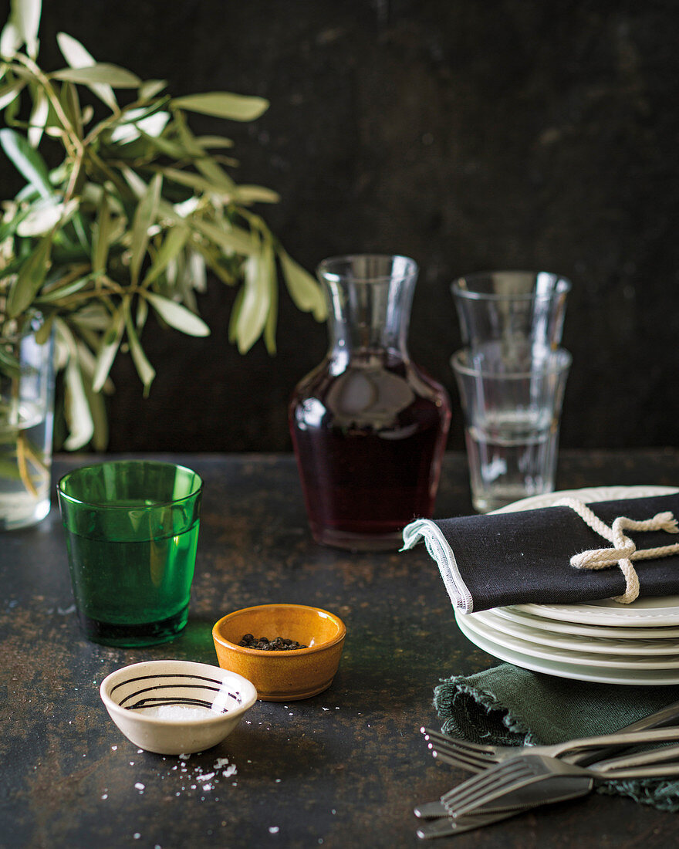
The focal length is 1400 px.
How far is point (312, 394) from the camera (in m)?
0.936
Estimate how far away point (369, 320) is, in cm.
92.9
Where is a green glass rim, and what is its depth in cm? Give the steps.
Pixel: (123, 506)
Endpoints: (57, 487), (201, 482)
Apparent span = √((201 - 57)² + (487 - 482)²) = 144 px
True span ≈ 8.1 cm
Depth = focal length × true span / apparent span = 1400 × 8.1 / 144 = 78.8 cm
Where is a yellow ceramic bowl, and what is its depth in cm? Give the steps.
Pixel: (282, 664)
Endpoints: (214, 638), (339, 655)
Apparent span = √((339 - 214)² + (655 - 638)²) = 126 px
True span ≈ 6.7 cm
Depth = focal length × true span / apparent span = 1400 × 6.7 / 126 = 74.4 cm
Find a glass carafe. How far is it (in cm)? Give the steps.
Pixel: (368, 410)
Endpoints: (366, 549), (371, 255)
Apparent span = √((371 - 366)² + (549 - 255)²) = 294 px
True span ≈ 19.4 cm
Depth = focal length × true span / apparent span = 1400 × 19.4 / 294 = 92.4 cm
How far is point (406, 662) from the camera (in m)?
0.781
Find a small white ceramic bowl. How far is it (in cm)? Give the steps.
Pixel: (176, 705)
Endpoints: (103, 701), (252, 705)
Apparent span = √((252 - 103)² + (705 - 701)²) = 149 px
True span ≈ 7.5 cm
Depth = focal length × true span / apparent span = 1400 × 7.5 / 149 = 70.5 cm
